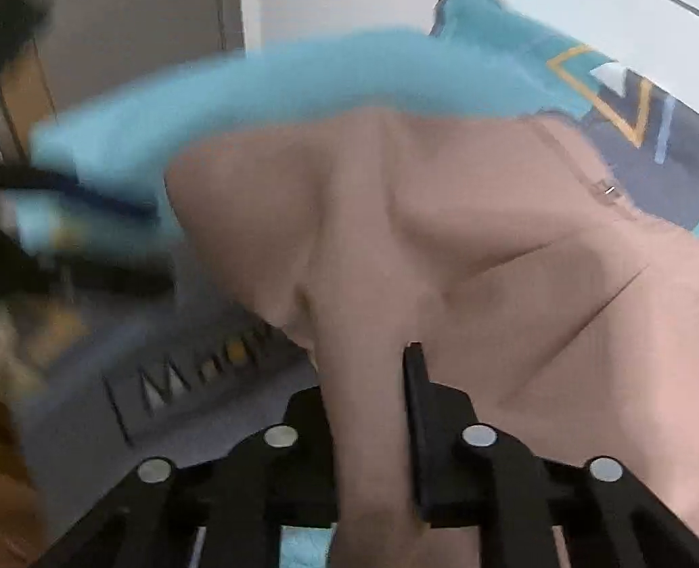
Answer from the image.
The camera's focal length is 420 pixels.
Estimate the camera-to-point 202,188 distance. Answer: 14.4 centimetres or so.
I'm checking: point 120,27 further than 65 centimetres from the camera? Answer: Yep
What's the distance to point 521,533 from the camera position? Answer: I'd say 5.2 centimetres.
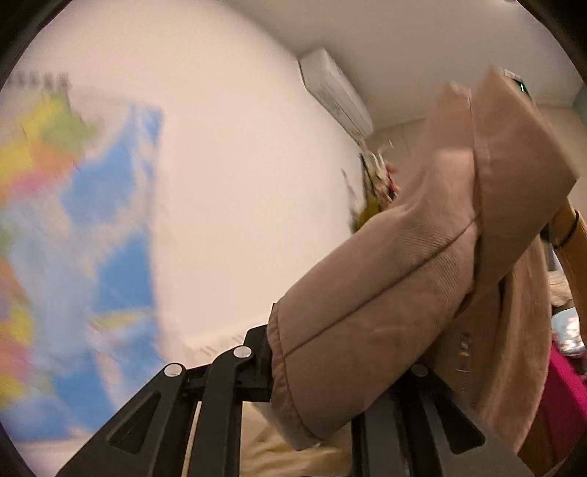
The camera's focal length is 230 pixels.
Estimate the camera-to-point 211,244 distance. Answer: 43.3 centimetres or so.
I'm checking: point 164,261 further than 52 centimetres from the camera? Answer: Nope
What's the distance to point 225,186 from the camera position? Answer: I'd say 48.9 centimetres.
